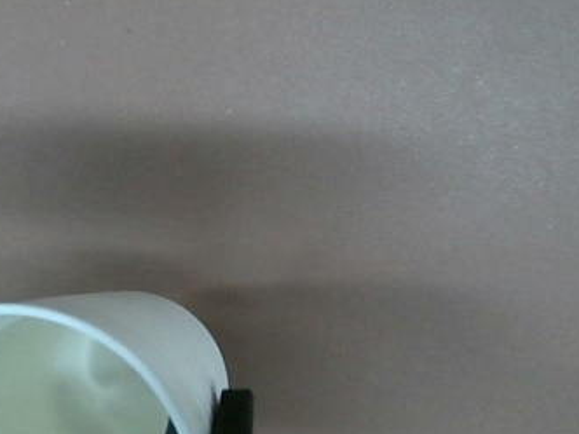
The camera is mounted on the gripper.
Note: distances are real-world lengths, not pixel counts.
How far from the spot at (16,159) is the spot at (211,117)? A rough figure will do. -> Measured point to point, the spot at (211,117) and the spot at (16,159) are 7 cm apart.
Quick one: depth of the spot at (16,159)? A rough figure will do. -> The spot at (16,159) has a depth from the camera of 22 cm.
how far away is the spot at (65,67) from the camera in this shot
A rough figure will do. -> The range from the camera to the spot at (65,67) is 22 cm.
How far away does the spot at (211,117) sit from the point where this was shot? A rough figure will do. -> The spot at (211,117) is at a depth of 22 cm.
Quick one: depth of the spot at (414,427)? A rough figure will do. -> From where the picture was taken, the spot at (414,427) is about 23 cm away.
